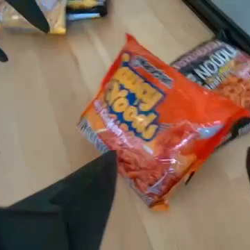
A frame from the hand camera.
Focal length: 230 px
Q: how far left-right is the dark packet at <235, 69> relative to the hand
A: 6.7 centimeters right.
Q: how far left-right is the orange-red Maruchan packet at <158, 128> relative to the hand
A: 1.1 centimeters left.
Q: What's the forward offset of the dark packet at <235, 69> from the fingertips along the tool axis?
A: Approximately 14.0 centimeters.
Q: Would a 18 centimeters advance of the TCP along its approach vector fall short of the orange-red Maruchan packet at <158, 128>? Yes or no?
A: No.
